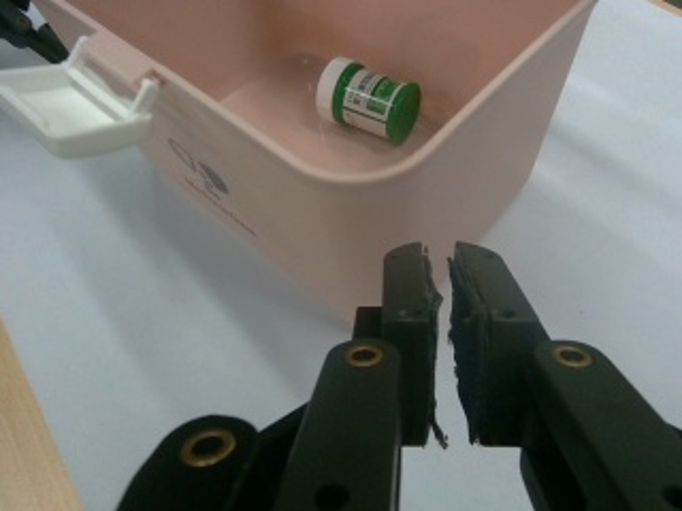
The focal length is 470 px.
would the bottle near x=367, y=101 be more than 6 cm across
No.
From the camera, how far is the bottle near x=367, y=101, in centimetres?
28.3 cm.
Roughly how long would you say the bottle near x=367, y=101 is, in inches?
2.5 in.
